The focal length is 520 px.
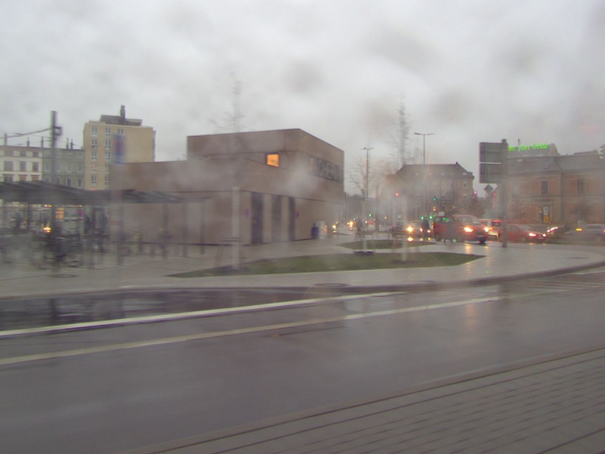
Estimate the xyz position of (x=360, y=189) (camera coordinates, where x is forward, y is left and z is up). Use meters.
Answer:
(24.93, -2.71, 1.73)

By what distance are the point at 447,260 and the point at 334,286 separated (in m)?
8.14

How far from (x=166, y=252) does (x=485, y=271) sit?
12923mm

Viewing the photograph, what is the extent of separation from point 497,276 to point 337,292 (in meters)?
5.33

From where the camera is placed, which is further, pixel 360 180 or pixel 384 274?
pixel 360 180

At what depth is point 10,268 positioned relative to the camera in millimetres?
14135

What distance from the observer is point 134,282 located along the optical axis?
435 inches

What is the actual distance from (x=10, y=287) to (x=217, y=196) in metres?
18.2

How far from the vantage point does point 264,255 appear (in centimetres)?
2211

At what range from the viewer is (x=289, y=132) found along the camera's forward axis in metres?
36.3

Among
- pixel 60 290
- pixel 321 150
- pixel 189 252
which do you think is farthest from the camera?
pixel 321 150

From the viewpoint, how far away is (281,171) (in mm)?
33417

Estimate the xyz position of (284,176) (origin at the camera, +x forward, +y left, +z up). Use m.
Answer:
(34.05, 1.22, 3.18)

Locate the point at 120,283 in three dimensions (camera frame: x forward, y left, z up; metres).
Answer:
(10.77, 3.88, -1.17)

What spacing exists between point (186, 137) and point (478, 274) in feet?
97.9

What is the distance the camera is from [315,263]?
19026 millimetres

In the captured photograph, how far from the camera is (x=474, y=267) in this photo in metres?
14.6

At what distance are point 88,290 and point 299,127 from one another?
2753cm

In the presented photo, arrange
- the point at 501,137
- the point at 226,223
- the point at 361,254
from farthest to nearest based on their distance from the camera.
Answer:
the point at 501,137, the point at 226,223, the point at 361,254

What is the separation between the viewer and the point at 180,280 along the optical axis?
11432 mm

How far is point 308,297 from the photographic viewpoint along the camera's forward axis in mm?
9684

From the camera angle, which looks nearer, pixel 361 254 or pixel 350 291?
pixel 350 291

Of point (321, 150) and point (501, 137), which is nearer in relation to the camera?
point (501, 137)
